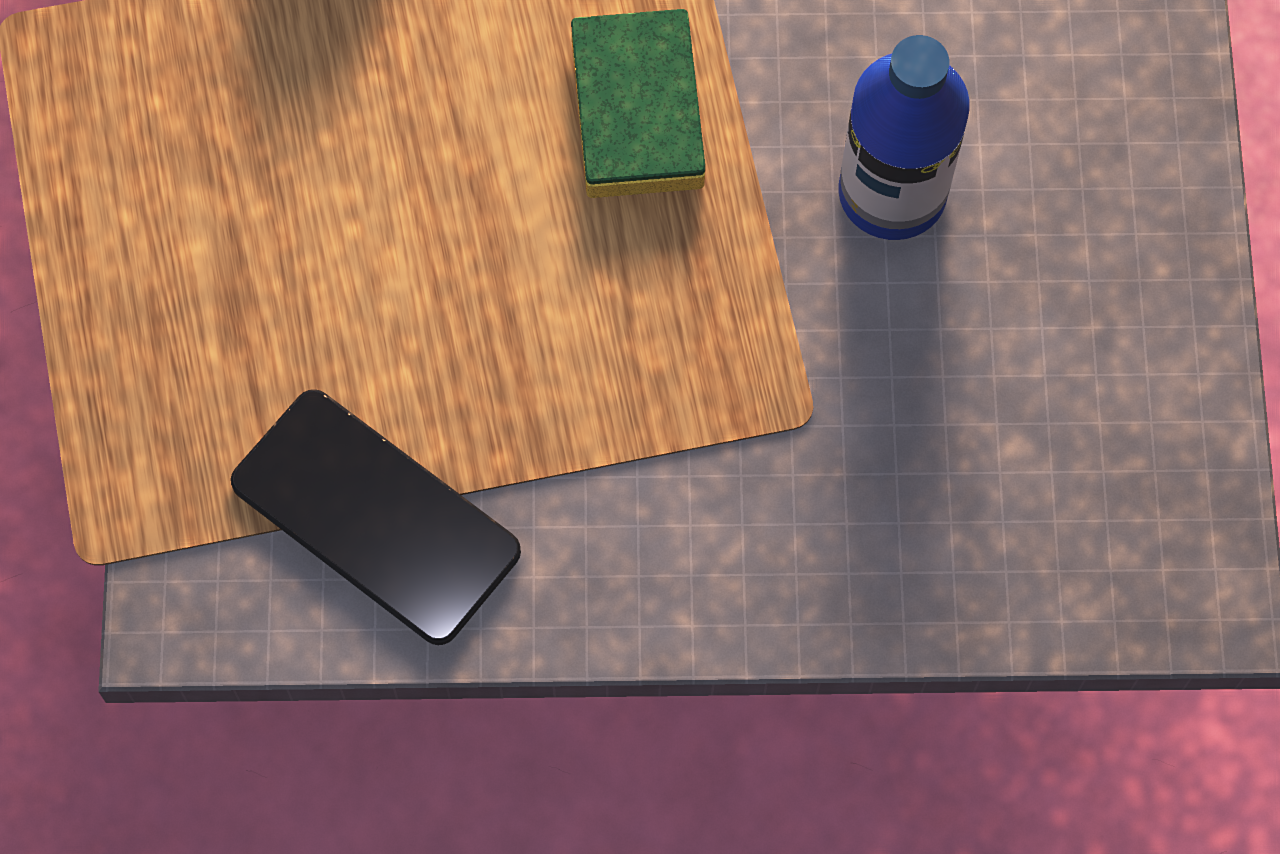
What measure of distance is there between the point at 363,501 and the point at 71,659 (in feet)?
2.397

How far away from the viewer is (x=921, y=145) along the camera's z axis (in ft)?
4.907

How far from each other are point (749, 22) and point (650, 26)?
0.217ft

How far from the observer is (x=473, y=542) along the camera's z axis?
1527 mm

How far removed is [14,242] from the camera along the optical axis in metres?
2.312

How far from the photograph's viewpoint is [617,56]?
1.610m

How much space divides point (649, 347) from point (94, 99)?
350 millimetres

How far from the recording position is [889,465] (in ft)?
5.103

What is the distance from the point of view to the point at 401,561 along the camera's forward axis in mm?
1524

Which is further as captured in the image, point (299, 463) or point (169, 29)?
point (169, 29)

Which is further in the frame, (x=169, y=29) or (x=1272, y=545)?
(x=169, y=29)

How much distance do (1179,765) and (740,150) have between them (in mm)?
774

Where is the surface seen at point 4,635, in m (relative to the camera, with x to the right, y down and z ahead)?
(-0.489, 0.160, 2.198)

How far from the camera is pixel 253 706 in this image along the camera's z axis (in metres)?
2.180

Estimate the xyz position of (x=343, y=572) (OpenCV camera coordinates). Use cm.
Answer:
(-15.8, 7.8, 152.2)

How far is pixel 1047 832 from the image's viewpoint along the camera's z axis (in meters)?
2.150

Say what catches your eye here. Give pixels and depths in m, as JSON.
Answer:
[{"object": "phone", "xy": [376, 516], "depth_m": 1.532}, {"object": "bottle", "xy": [903, 140], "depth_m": 1.494}]
